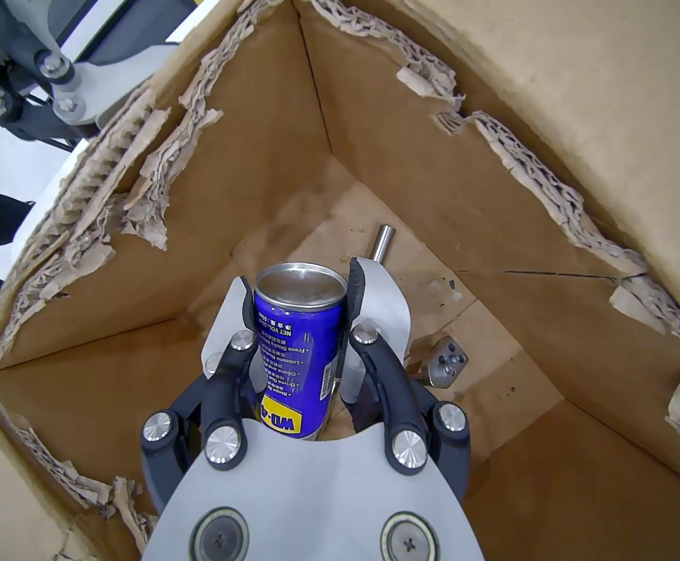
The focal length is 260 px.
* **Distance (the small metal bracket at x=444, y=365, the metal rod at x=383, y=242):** 11 cm.
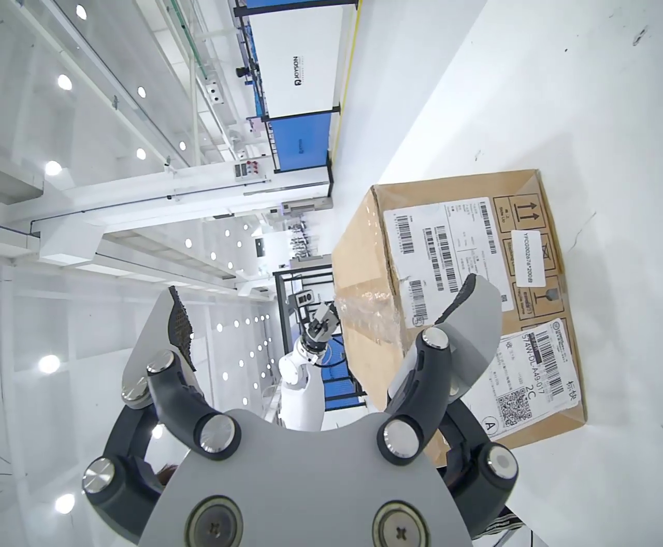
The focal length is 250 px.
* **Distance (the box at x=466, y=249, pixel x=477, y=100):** 20 cm.
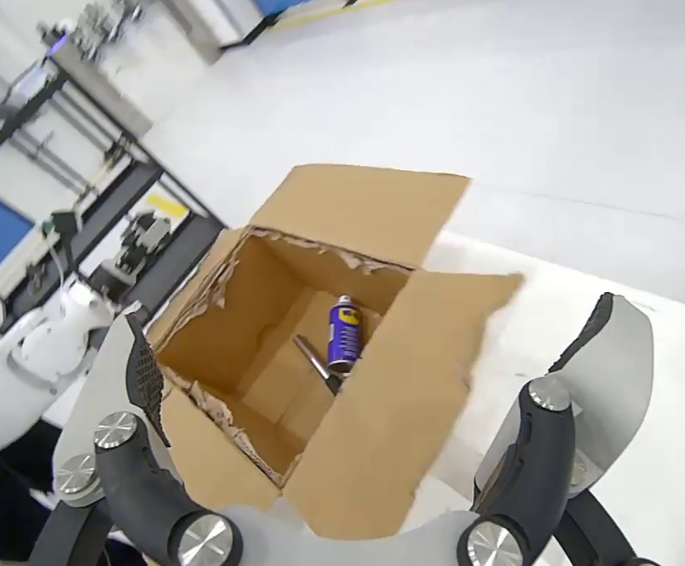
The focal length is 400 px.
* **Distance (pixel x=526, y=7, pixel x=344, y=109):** 121 cm.
